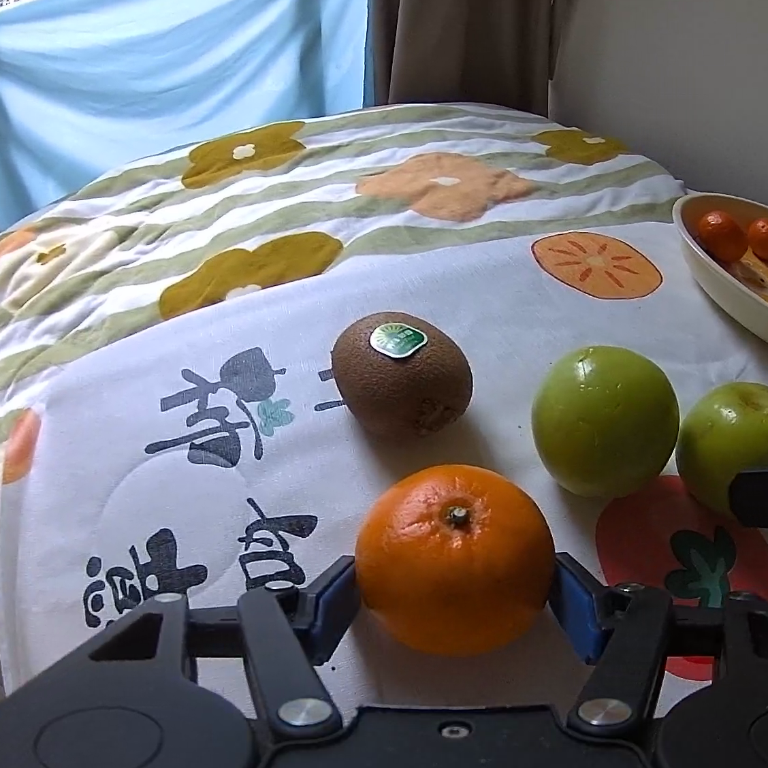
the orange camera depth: 119 mm.
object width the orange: 51 mm.
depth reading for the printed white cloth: 185 mm.
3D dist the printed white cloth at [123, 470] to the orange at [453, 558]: 157 mm.
